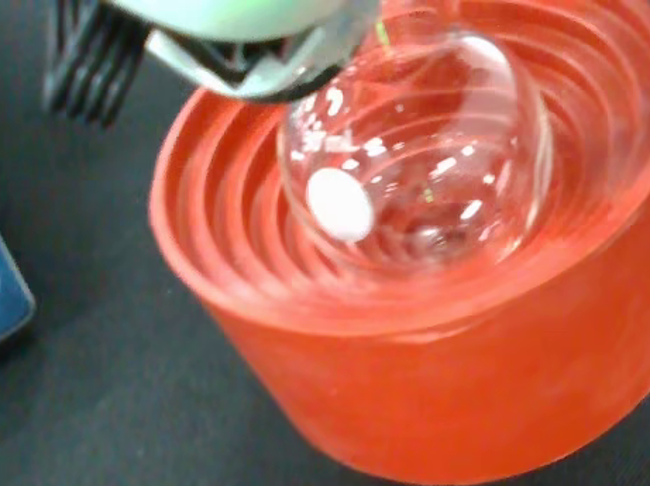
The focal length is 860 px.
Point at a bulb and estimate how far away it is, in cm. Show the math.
Location: (416, 161)
Opposite edges: (281, 165), (547, 122)
Apparent size = √((547 - 281)² + (165 - 122)²) = 269 px
Real size ≈ 4.6 cm
Depth = focal length · real size / apparent size = 860 · 4.6 / 269 = 14.7 cm
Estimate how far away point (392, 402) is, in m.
0.137
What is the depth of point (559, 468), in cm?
15.7
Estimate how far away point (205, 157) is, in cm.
16.2
